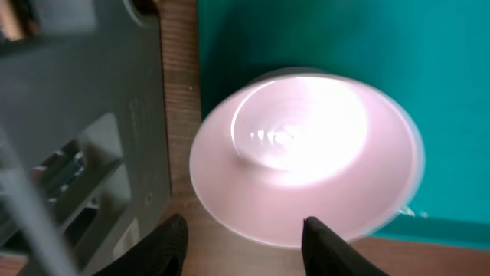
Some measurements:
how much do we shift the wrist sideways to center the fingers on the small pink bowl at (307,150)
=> Right by 0.040 m.
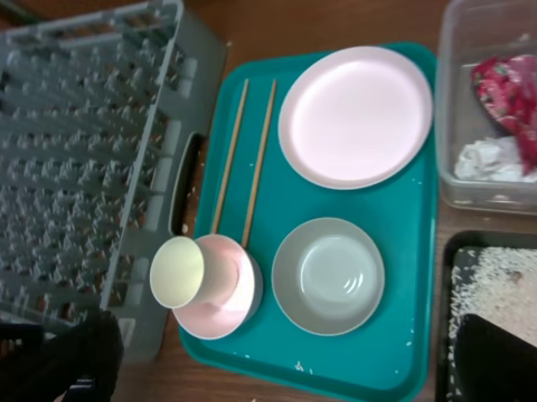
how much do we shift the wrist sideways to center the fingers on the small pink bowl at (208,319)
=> Left by 0.094 m.
